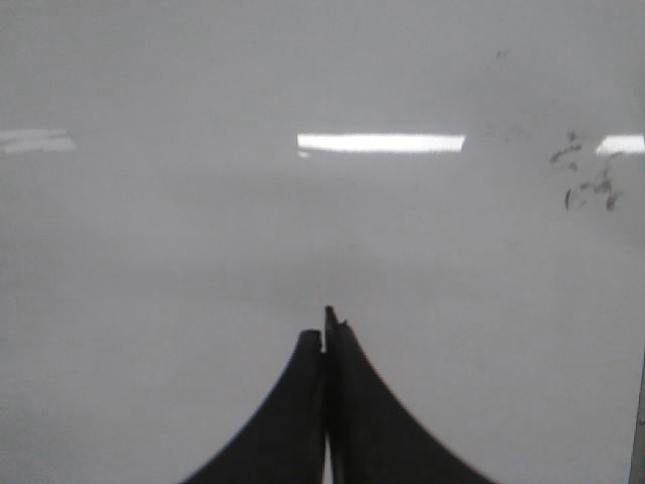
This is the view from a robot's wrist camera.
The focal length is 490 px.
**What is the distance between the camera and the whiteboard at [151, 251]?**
The distance between the camera and the whiteboard at [151, 251] comes out to 0.381 m.

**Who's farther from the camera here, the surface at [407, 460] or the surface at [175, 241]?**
Comparing the surface at [175, 241] and the surface at [407, 460], the more distant object is the surface at [175, 241].

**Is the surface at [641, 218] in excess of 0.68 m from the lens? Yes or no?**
No.

